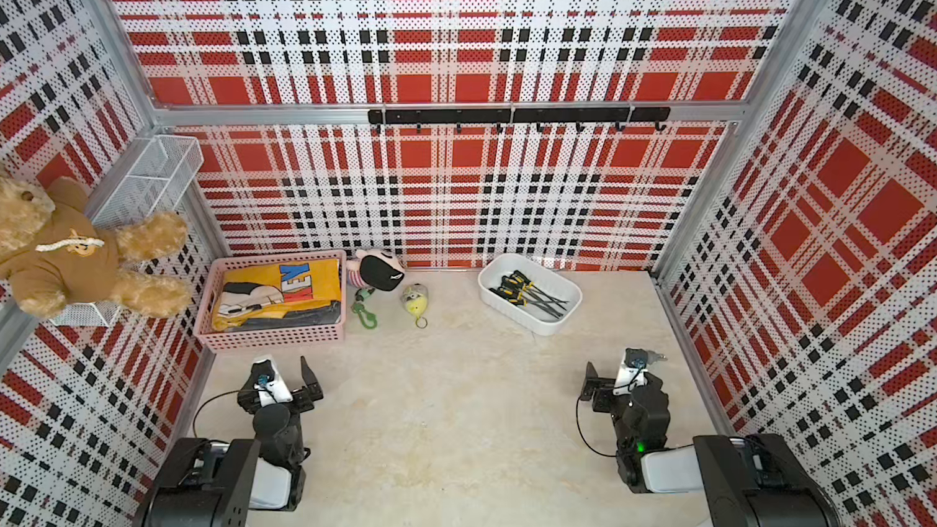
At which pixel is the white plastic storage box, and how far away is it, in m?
(541, 298), 1.179 m
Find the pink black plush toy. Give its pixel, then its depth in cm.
(369, 269), 109.5 cm
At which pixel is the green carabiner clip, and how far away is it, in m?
(370, 320), 1.136 m
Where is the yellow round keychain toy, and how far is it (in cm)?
(414, 296), 112.5 cm
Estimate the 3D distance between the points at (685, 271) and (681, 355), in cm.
24.9
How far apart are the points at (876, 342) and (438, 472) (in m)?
0.739
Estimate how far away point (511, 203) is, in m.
1.137
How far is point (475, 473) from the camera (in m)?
0.901
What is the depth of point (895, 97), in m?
0.651
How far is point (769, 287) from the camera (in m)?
0.891
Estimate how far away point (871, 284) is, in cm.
68.4
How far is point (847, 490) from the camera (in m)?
0.729
